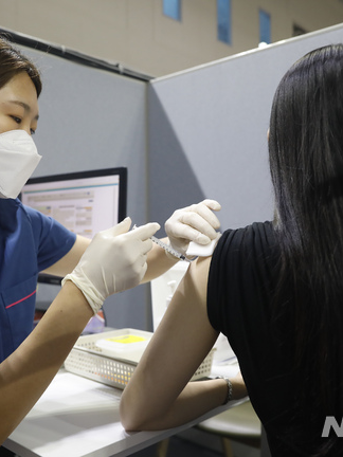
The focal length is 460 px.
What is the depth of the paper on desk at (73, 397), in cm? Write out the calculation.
Edges: (25, 417), (118, 415)
Actual size: about 20.8 cm
Apparent size = sqrt((118 - 25)^2 + (417 - 415)^2) = 93 px
Distance = focal length * actual size / apparent size = 460 * 20.8 / 93 = 102.9 cm
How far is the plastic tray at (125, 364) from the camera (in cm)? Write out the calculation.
Edges: (73, 346), (208, 376)
Actual size: about 33.5 cm
Apparent size = sqrt((208 - 73)^2 + (376 - 346)^2) = 138 px
Distance = focal length * actual size / apparent size = 460 * 33.5 / 138 = 111.7 cm
